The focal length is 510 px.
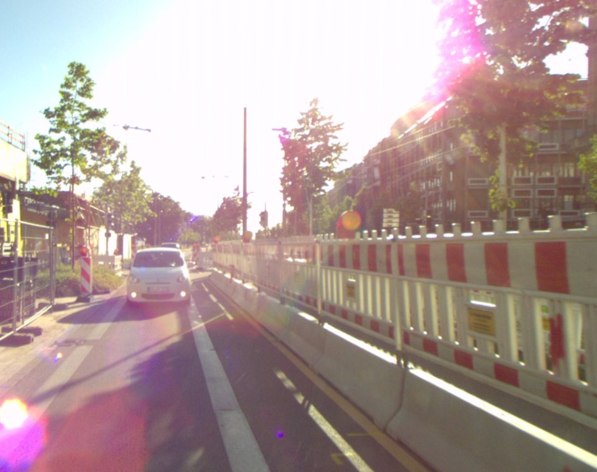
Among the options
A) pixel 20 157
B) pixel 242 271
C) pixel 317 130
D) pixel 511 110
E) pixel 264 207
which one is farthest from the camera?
pixel 20 157

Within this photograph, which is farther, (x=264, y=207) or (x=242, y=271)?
(x=264, y=207)

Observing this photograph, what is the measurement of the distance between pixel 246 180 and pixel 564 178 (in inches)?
2109

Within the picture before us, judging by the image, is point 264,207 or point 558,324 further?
point 264,207

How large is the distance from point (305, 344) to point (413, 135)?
275 feet

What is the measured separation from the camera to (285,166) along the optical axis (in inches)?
833

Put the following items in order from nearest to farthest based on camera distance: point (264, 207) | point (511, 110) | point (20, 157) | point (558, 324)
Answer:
point (558, 324), point (511, 110), point (264, 207), point (20, 157)

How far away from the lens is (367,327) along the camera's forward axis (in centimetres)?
507

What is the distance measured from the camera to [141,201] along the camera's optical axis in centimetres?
4194

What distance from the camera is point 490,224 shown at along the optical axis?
72228 mm

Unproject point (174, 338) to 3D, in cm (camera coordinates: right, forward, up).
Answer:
(-223, 875, -181)

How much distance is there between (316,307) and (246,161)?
25.7 m

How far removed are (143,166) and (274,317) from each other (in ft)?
121

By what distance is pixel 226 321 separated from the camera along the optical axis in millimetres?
10755

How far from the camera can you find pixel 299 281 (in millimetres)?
7495

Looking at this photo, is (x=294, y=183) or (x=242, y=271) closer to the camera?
(x=242, y=271)

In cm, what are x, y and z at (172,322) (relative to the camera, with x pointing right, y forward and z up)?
(-271, 1042, -183)

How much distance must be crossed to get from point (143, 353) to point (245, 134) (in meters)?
25.2

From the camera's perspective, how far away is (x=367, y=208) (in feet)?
243

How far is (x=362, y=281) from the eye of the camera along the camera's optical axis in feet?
16.8

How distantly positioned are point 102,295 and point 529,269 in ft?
59.3

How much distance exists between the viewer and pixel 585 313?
8.93 feet

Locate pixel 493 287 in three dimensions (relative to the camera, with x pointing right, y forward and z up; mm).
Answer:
(1058, 3385, -307)
